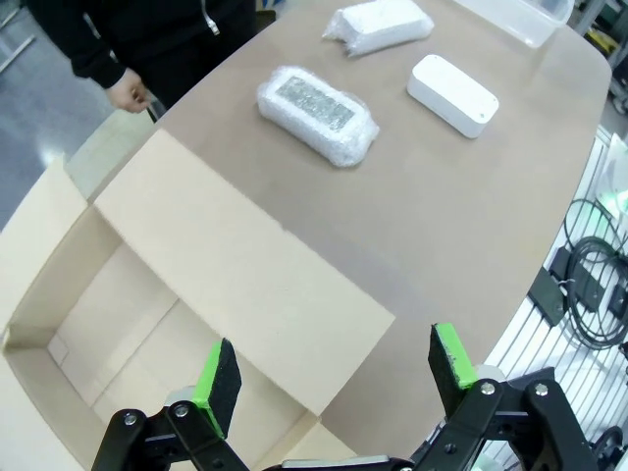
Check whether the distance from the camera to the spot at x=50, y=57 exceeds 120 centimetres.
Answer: Yes
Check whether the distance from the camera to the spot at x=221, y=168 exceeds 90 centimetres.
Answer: No
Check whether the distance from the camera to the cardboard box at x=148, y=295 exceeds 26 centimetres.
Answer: Yes
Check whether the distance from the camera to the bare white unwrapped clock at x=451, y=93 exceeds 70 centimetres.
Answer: No
